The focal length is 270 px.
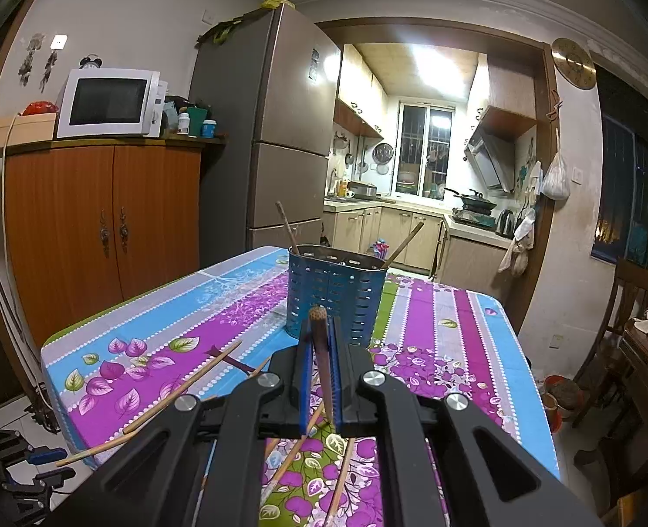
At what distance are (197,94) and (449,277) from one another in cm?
188.3

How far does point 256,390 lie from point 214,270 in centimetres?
65.0

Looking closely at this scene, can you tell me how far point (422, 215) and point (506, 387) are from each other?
293.2 centimetres

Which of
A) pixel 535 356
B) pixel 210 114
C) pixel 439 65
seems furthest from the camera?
pixel 439 65

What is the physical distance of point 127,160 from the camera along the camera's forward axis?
26.86 inches

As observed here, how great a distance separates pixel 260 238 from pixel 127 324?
2.457 feet

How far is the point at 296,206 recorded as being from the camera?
125.3 cm

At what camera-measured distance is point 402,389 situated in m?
0.073

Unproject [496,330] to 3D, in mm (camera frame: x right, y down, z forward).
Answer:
(386, 148, 494)

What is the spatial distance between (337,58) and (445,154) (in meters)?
2.608

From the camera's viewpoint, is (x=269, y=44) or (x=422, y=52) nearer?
(x=269, y=44)

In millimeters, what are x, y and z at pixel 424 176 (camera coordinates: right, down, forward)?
(1411, -1210, 3417)

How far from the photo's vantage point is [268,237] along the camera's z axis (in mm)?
1131

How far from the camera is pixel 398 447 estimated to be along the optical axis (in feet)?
0.168

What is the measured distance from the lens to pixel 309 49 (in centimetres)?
97.2

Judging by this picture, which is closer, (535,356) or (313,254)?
(313,254)

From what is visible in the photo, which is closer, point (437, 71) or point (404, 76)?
point (437, 71)

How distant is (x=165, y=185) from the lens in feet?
2.837

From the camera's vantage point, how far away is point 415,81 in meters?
2.499

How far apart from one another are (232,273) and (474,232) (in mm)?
1515

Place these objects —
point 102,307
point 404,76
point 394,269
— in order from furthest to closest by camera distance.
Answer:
point 394,269 > point 404,76 > point 102,307

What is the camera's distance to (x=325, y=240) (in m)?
1.971

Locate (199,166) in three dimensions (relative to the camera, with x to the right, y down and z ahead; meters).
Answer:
(-0.525, -0.412, 0.992)
